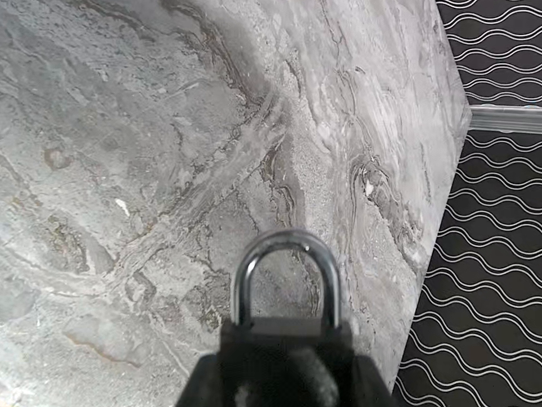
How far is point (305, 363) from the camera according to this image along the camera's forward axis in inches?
3.42

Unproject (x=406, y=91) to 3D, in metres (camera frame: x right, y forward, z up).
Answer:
(0.197, 0.527, 0.154)

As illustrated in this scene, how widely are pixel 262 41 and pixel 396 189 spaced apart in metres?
0.332

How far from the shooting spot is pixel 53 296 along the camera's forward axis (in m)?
0.242

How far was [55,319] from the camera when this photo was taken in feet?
0.808

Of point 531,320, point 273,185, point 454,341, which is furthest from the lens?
point 454,341

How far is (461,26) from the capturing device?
0.621 meters

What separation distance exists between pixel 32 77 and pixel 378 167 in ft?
1.336

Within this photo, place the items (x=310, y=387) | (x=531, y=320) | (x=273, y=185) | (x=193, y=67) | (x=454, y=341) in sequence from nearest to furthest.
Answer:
(x=310, y=387)
(x=193, y=67)
(x=273, y=185)
(x=531, y=320)
(x=454, y=341)

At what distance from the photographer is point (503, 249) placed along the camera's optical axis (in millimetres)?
690

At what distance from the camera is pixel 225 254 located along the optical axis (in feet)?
1.100

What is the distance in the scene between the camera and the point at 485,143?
787 millimetres

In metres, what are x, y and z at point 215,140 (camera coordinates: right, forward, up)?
(-0.044, 0.303, 0.049)

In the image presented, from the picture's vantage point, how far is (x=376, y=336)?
0.588m

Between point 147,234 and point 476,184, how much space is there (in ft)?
2.338

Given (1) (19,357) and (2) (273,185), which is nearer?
(1) (19,357)

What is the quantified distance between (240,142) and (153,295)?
0.130 metres

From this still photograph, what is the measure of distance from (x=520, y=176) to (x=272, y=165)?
2.006 feet

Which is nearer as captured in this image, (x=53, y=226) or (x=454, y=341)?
(x=53, y=226)

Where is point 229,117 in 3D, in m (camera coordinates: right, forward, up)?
(-0.033, 0.309, 0.068)

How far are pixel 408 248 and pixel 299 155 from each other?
0.333 m

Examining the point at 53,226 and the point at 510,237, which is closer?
the point at 53,226

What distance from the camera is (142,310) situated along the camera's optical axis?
28.7 centimetres
